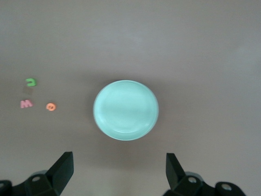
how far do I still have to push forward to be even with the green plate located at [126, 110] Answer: Roughly 347 millimeters ahead of the tips.
